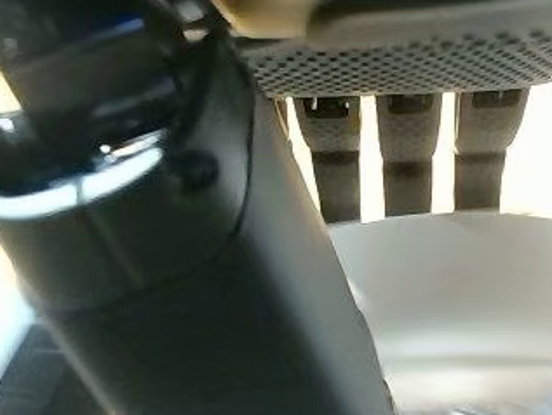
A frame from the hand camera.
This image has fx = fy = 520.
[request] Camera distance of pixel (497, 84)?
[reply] 8.2 cm
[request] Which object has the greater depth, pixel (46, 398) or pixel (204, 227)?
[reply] pixel (46, 398)
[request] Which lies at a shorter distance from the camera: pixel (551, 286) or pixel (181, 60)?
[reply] pixel (181, 60)
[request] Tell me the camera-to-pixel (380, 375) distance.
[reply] 7.4 cm
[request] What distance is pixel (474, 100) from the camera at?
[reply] 12.4 cm
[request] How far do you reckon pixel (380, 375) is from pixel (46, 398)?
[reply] 16.9 cm
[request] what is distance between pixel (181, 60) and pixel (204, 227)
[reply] 1.5 cm
